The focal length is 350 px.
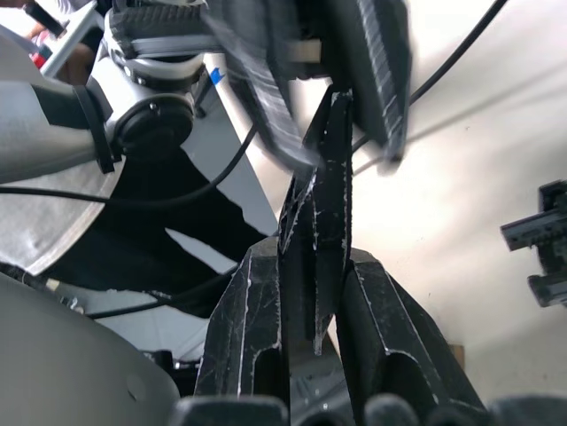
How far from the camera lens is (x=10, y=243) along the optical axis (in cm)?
56.2

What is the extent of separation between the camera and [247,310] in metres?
0.063

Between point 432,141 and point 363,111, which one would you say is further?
point 432,141

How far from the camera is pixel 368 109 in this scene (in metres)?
0.079

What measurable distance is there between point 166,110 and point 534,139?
0.239 m

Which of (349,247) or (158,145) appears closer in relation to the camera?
(349,247)

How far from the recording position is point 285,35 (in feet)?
0.257

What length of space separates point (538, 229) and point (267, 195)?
23.2 cm

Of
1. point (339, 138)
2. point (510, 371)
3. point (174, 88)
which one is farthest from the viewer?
point (174, 88)

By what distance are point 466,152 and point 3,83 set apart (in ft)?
1.008

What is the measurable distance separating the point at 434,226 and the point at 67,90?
0.866 feet

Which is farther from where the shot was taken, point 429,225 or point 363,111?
point 429,225

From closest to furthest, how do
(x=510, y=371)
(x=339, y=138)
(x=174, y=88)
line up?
(x=339, y=138) → (x=510, y=371) → (x=174, y=88)

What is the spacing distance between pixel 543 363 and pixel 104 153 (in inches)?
11.24

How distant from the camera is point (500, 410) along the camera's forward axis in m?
0.047

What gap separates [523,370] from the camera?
0.173 metres

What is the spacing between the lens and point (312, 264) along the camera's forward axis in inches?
3.04

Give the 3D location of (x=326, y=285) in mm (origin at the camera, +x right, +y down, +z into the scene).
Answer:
(9, 16, 77)

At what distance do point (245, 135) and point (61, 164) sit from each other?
19.9 cm

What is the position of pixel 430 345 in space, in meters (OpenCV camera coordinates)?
(0.025, 0.023, 0.061)

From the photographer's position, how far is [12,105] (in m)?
0.210

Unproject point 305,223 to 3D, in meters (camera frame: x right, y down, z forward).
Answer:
(0.004, 0.003, 0.075)

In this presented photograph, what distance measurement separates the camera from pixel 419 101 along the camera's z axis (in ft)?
0.920
